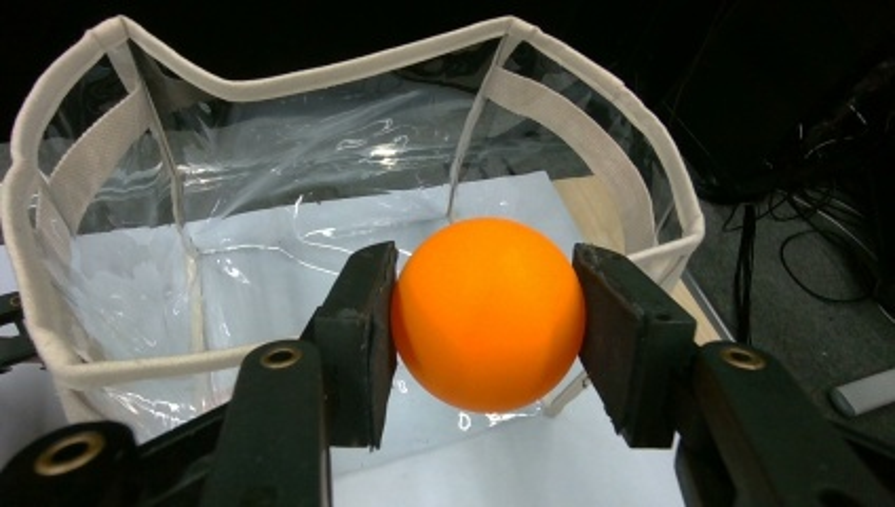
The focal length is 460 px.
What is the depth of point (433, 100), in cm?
28.9
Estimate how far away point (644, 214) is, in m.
0.26
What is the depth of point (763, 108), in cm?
123.8
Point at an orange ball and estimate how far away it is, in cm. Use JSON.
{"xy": [486, 298], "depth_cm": 8.6}
